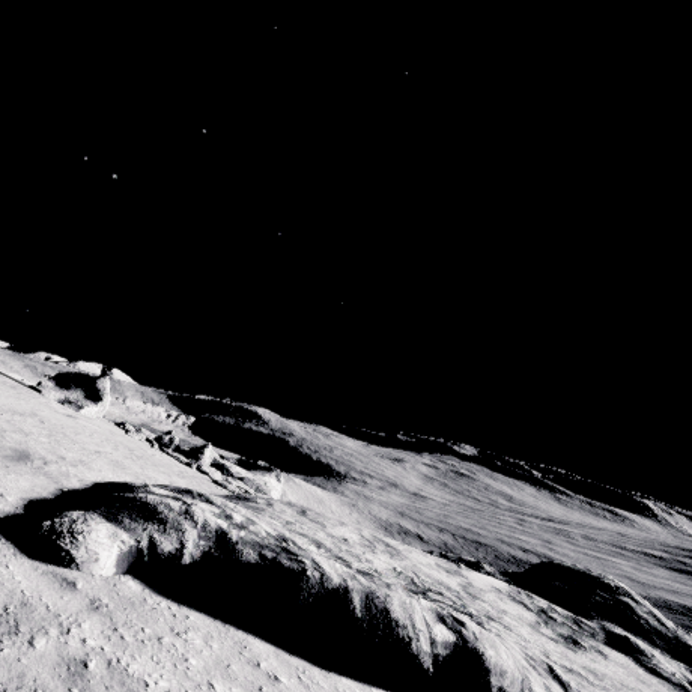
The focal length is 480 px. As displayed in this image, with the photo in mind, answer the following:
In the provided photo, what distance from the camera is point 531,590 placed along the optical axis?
57.0ft

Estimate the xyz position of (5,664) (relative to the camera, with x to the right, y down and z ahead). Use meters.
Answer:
(-2.41, 2.26, 3.09)

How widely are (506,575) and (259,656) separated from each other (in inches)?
645

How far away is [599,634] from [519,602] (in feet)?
8.18

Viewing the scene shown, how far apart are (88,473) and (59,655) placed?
260 inches

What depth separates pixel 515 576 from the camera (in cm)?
1867

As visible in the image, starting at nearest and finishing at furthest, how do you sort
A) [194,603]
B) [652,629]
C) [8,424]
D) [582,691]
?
[194,603] → [582,691] → [8,424] → [652,629]

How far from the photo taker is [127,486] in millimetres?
7992

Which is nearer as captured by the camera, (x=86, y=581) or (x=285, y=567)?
(x=86, y=581)

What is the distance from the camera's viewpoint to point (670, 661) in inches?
560

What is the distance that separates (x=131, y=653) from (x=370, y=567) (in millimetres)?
8536

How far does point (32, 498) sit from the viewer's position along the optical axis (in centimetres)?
630

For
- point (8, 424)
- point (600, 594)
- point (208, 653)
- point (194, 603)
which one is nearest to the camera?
point (208, 653)

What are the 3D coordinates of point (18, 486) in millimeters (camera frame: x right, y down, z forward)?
(-4681, 2043, 6497)

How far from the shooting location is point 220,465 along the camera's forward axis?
52.7m

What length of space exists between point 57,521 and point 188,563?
165 cm

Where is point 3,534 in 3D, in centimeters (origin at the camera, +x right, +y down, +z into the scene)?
(-373, 208, 490)

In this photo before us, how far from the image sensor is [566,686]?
326 inches

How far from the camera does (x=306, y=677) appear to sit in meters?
5.08

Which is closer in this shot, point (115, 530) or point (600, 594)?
point (115, 530)

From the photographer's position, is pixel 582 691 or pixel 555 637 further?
pixel 555 637

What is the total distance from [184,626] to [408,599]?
142 inches

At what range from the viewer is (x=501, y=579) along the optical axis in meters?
17.7
